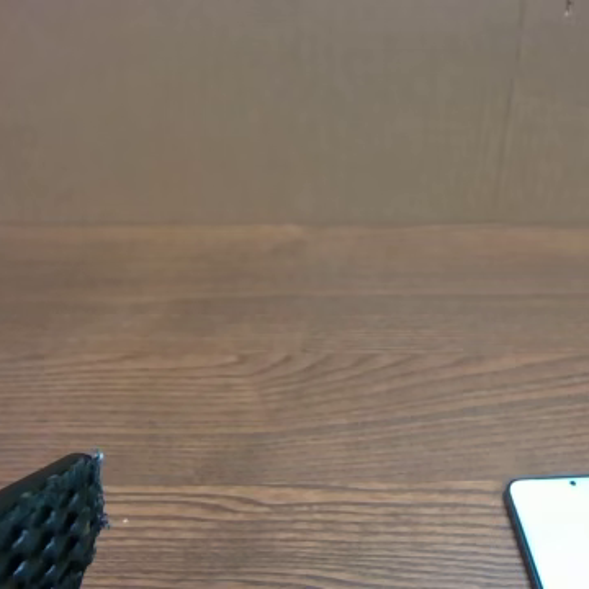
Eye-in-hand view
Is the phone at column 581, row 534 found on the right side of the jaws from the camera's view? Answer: yes
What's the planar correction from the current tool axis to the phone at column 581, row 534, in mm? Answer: Move 115 mm right and 158 mm down.
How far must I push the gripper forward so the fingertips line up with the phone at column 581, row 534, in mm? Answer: 120 mm more.
